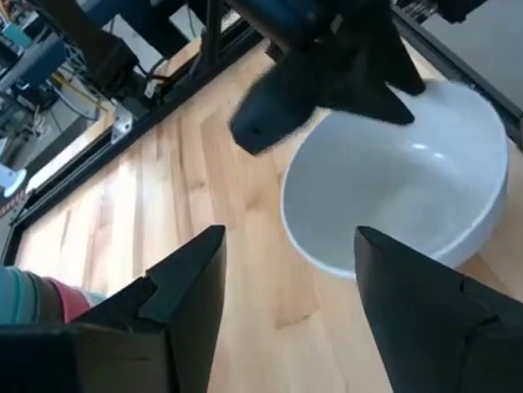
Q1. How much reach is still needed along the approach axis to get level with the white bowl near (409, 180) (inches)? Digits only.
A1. 7.2

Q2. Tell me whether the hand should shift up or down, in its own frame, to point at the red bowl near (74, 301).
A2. down

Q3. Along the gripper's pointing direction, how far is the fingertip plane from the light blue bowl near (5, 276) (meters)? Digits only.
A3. 0.133

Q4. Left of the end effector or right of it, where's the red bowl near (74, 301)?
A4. left

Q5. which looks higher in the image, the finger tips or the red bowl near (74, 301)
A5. the finger tips

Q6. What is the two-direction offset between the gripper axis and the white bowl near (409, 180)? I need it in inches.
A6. 4.1 right / 2.0 down

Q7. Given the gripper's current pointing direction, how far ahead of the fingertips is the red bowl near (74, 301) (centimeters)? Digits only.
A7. 15.5

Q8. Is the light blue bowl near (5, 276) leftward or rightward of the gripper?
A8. left

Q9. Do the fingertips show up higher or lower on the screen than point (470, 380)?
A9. higher

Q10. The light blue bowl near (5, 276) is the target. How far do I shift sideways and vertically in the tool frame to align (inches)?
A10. 7.0 left / 4.1 down

